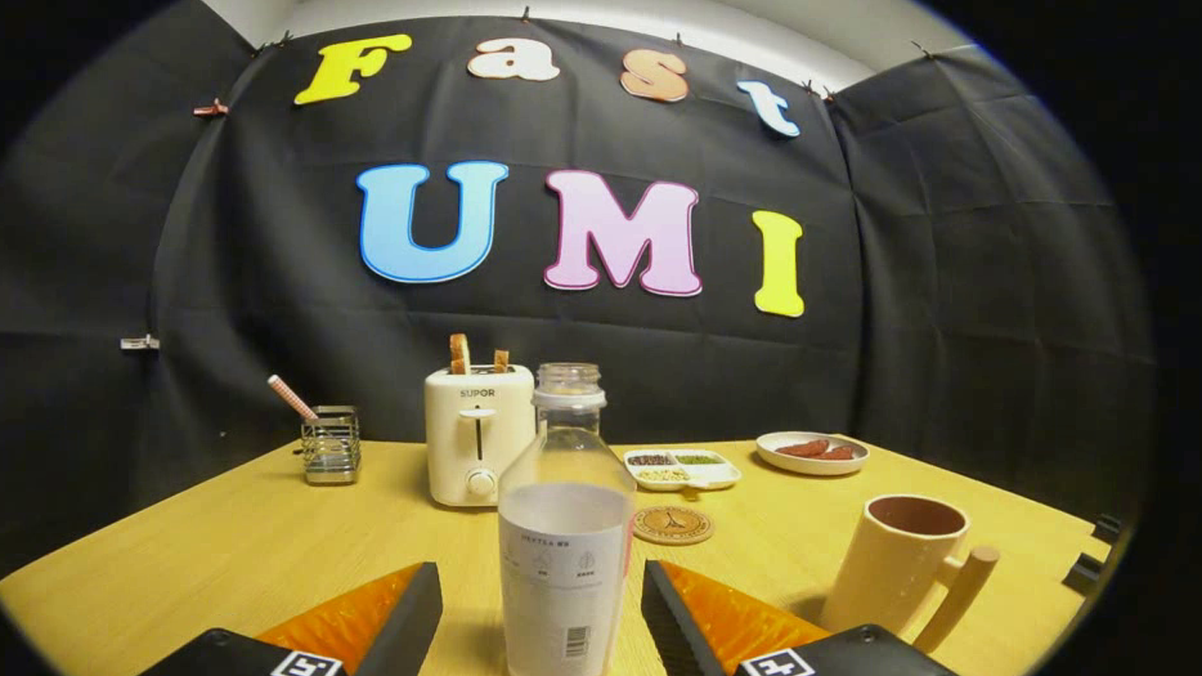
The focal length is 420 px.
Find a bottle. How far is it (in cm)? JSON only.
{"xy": [564, 546], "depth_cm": 15.5}
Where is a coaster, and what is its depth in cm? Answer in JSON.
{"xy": [673, 524], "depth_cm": 40.8}
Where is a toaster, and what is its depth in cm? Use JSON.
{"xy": [476, 433], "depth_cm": 42.3}
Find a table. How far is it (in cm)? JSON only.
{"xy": [232, 546], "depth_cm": 29.9}
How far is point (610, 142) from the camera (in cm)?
76.2
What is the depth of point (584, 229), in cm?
77.1
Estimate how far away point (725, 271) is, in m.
0.839
